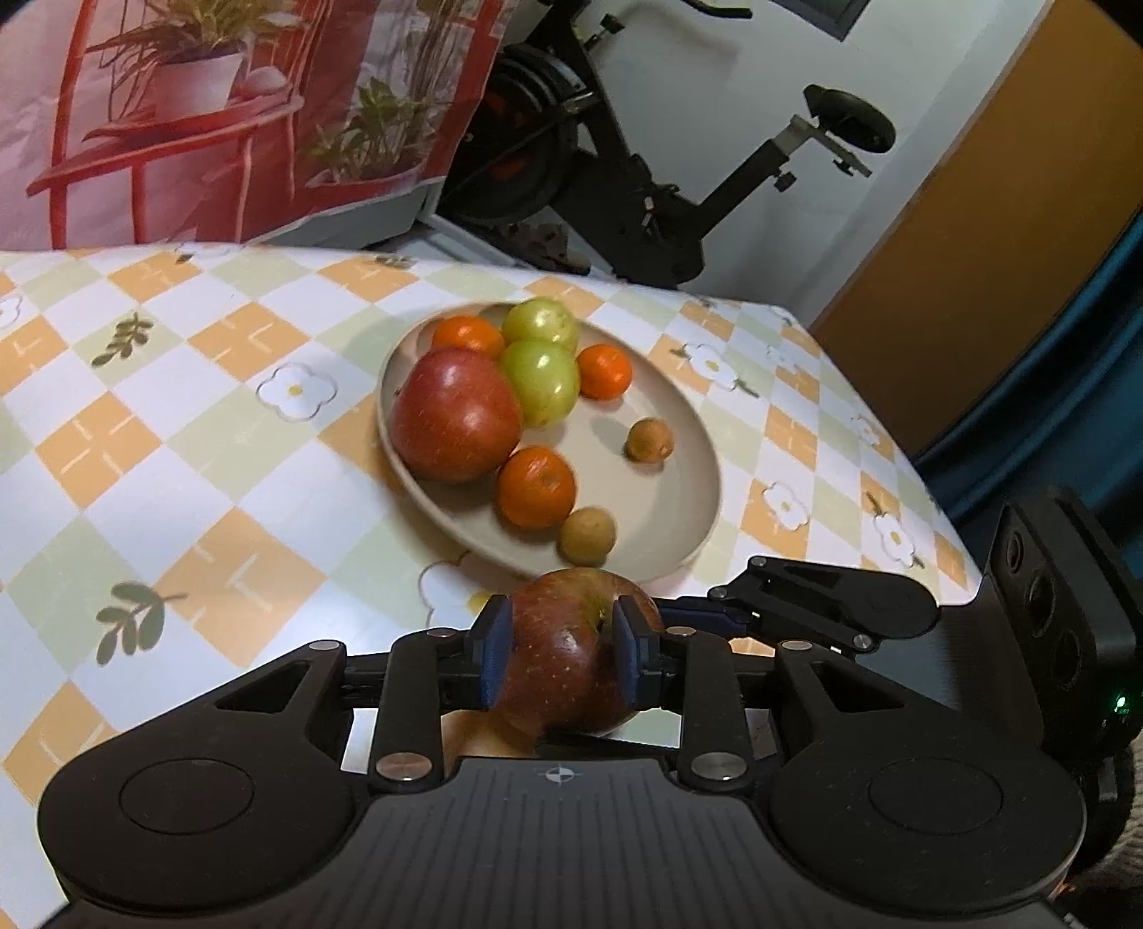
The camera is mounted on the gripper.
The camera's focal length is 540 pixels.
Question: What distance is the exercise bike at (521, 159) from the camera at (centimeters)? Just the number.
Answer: 111.5

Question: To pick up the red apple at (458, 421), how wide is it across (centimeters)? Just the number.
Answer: 5.7

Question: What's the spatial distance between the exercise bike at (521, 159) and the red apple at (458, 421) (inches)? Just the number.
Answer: 46.2

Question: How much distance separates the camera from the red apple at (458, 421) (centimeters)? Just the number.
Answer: 21.6

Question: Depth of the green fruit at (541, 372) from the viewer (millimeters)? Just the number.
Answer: 268

